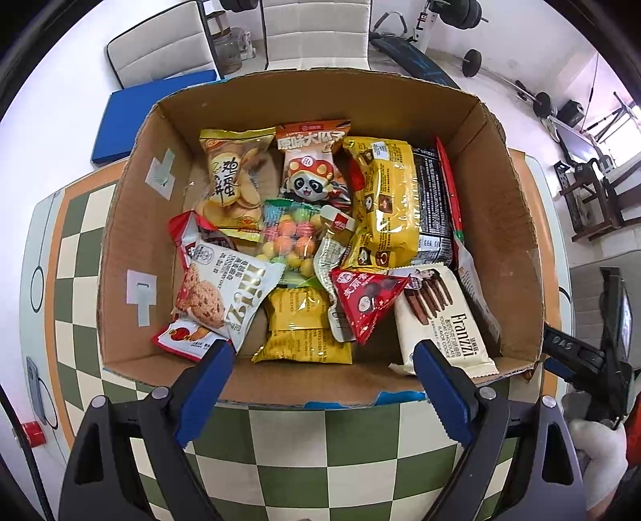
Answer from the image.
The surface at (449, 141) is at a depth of 236 mm.
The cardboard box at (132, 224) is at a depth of 172 mm.
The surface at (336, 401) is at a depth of 120 mm.
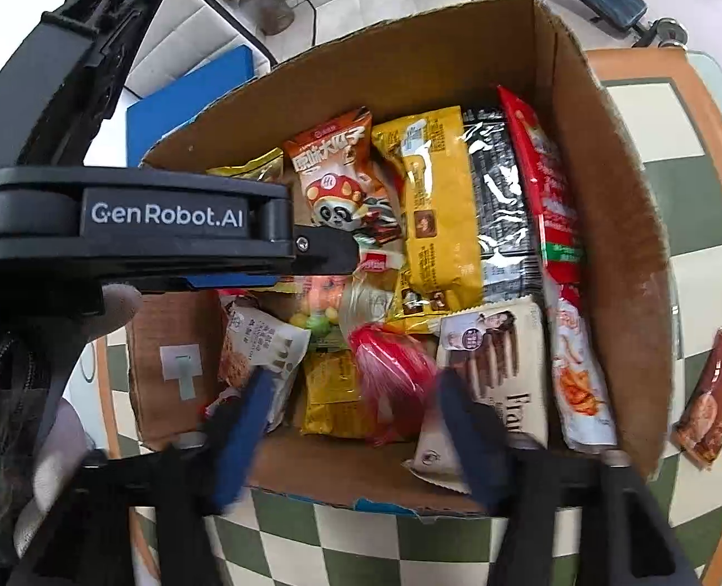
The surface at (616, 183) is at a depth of 130 mm.
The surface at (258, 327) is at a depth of 263 mm.
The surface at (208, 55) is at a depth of 766 mm.
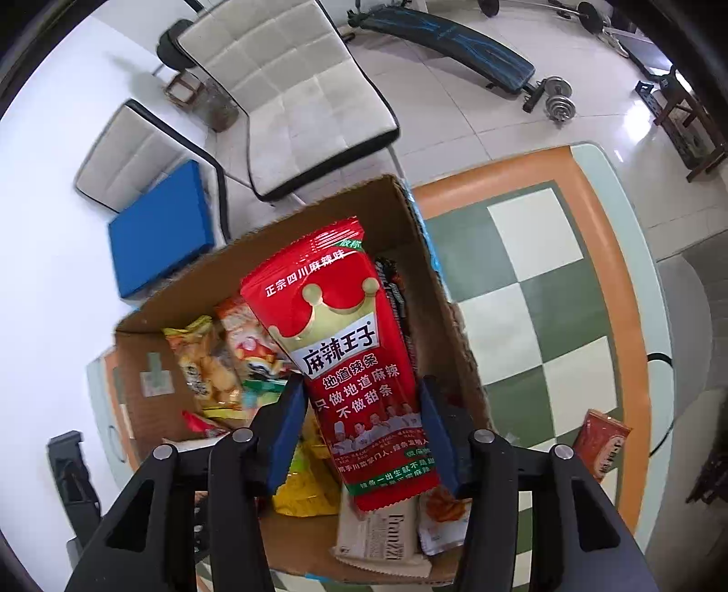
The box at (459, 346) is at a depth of 134 mm.
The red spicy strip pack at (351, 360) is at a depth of 107 mm.
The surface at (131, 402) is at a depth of 238 mm.
